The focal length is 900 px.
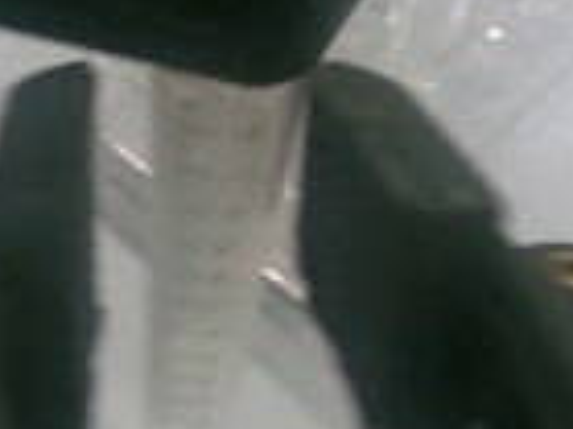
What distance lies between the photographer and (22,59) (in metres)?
0.25

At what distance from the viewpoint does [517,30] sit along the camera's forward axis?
26.2cm

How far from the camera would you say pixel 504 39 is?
26.0 centimetres

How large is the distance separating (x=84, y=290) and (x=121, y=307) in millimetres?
130

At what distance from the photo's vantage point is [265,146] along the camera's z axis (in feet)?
0.36

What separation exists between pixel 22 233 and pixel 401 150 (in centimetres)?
3.9

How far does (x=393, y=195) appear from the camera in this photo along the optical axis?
84 millimetres

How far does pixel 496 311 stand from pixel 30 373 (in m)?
0.04

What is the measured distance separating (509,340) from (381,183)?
0.061 ft

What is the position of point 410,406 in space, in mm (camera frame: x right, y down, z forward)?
(11, 18, 88)

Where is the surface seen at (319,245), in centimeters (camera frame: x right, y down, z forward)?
(0.3, 0.3, 10.5)

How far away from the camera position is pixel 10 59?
0.25 meters

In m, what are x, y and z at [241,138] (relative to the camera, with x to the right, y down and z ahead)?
(-0.006, -0.010, 0.113)

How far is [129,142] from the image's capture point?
8.82 inches

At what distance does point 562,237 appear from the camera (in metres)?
0.23

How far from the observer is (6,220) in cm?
7.6

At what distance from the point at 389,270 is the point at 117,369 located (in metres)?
0.12
